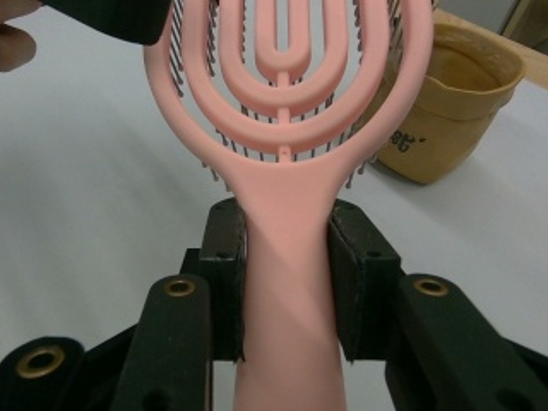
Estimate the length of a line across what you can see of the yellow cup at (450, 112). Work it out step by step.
Real span ≈ 9.7 cm
Endpoints: (420, 181), (485, 36)
Span in pixels = √((485 - 420)² + (181 - 36)²) = 159 px
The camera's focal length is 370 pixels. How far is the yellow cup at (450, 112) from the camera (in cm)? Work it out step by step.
Depth = focal length × real span / span in pixels = 370 × 9.7 / 159 = 22.6 cm
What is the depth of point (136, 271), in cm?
22.1
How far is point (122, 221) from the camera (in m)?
0.24
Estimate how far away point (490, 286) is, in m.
0.21
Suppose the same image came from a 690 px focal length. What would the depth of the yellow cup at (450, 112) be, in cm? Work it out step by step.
Depth = focal length × real span / span in pixels = 690 × 9.7 / 159 = 42.1 cm
